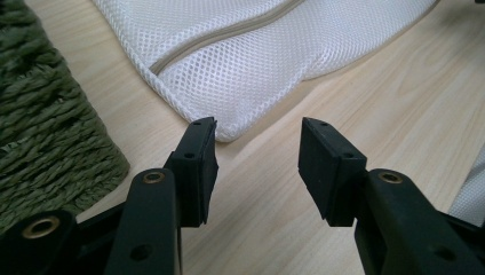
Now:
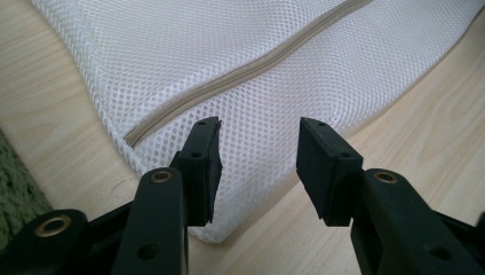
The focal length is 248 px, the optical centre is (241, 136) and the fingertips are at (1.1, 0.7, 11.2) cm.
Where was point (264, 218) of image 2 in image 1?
[268, 130]
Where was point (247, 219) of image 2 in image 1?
[254, 129]
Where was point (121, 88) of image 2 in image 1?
[146, 30]
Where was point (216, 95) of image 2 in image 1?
[226, 39]
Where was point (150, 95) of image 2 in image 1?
[171, 35]
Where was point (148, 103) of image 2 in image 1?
[169, 41]
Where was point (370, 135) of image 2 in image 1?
[355, 75]
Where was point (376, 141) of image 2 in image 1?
[361, 79]
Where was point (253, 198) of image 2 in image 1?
[259, 109]
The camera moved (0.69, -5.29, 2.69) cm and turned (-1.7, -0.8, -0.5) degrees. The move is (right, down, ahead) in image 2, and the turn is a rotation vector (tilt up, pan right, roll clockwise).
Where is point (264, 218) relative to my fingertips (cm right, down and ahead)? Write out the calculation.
Match in image 1: (268, 130)
Lens distortion: small
With the camera's turn undone = (268, 130) rotated by (1.7, 0.8, 0.5) degrees = (272, 123)
Disparity in y = 123 - 218 = -95 px
Pixels from centre = 123 - 136 = -13 px
Depth = (focal length * move down - pixels from centre * move ahead) / disparity = (248 * (-5.29) - (-13) * 2.69) / (-95) = (-1311.92 - (-34.97)) / (-95) = -1276.95 / (-95) = 13.4 cm
Right of the camera = (x - centre x) * depth / focal length = (264 - 241) * 13.4 / 248 = 1.2 cm
Down from the camera = (y - centre y) * depth / focal length = (218 - 136) * 13.4 / 248 = 4.4 cm
Offset = (right, down, depth) - fingertips = (1.2, 4.4, 13.4) - (1.1, 0.7, 11.2) = (0.1, 3.7, 2.2) cm
If I closed now, would that point be between the fingertips? no
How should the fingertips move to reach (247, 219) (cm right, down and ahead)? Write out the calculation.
Match in image 1: (254, 129)
Lens distortion: small
With the camera's turn undone = (254, 129) rotated by (1.7, 0.8, 0.5) degrees = (258, 122)
Disparity in y = 122 - 219 = -97 px
Pixels from centre = 122 - 136 = -14 px
Depth = (focal length * move down - pixels from centre * move ahead) / disparity = (248 * (-5.29) - (-14) * 2.69) / (-97) = (-1311.92 - (-37.66)) / (-97) = -1274.26 / (-97) = 13.1 cm
Right of the camera = (x - centre x) * depth / focal length = (247 - 241) * 13.1 / 248 = 0.3 cm
Down from the camera = (y - centre y) * depth / focal length = (219 - 136) * 13.1 / 248 = 4.4 cm
Offset = (right, down, depth) - fingertips = (0.3, 4.4, 13.1) - (1.1, 0.7, 11.2) = (-0.8, 3.7, 1.9) cm
If I closed now, would that point be between the fingertips? no
